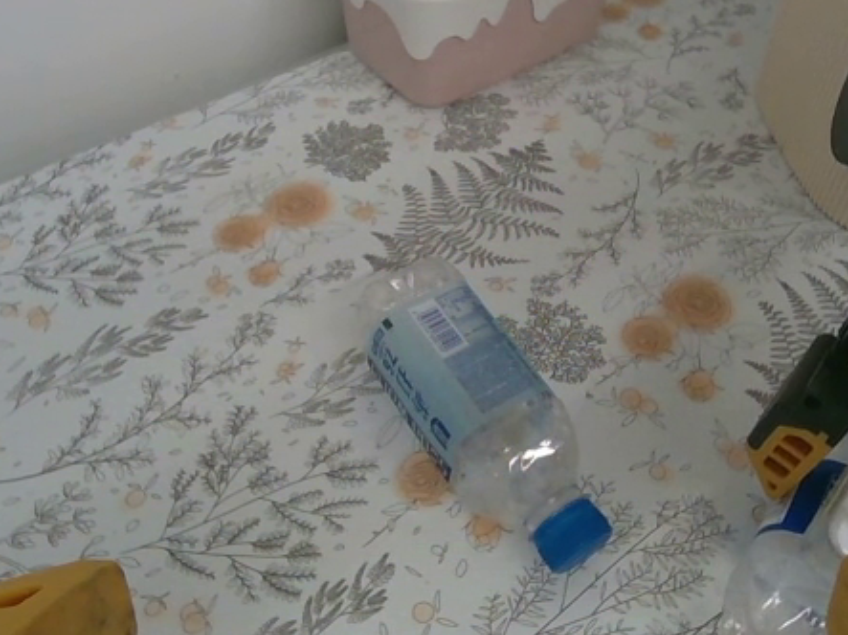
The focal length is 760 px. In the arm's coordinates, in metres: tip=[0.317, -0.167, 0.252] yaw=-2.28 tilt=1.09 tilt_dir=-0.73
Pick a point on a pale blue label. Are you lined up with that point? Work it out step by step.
Pale blue label: at (469, 400)
Going straight down, the gripper lands: below the picture
Error right in the picture ≈ 0.001 m
Error up in the picture ≈ 0.143 m
Picture right, in the arm's axes = (cos(yaw), sin(yaw)) = (cos(-2.28), sin(-2.28)) = (-0.651, -0.759)
Picture up, in the arm's axes = (-sin(yaw), cos(yaw)) = (0.759, -0.651)
Move = error right × picture right + error up × picture up = 0.001 × (-0.651, -0.759) + 0.143 × (0.759, -0.651) = (0.108, -0.094) m
New position = tip + move = (0.317, -0.167) + (0.108, -0.094) = (0.425, -0.261) m
Length of the move = √(0.108² + (-0.094)²) = 0.143 m
Lined up (within 0.02 m)? 0.143 ≥ 0.02, so no
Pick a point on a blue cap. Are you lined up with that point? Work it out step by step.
Blue cap: at (573, 534)
Going straight down, the gripper lands: below the picture
Error right in the picture ≈ 0.044 m
Error up in the picture ≈ 0.089 m
Picture right, in the arm's axes = (cos(yaw), sin(yaw)) = (cos(-2.28), sin(-2.28)) = (-0.651, -0.759)
Picture up, in the arm's axes = (-sin(yaw), cos(yaw)) = (0.759, -0.651)
Move = error right × picture right + error up × picture up = 0.044 × (-0.651, -0.759) + 0.089 × (0.759, -0.651) = (0.039, -0.091) m
New position = tip + move = (0.317, -0.167) + (0.039, -0.091) = (0.356, -0.258) m
Length of the move = √(0.039² + (-0.091)²) = 0.099 m
Lined up (within 0.02 m)? 0.099 ≥ 0.02, so no
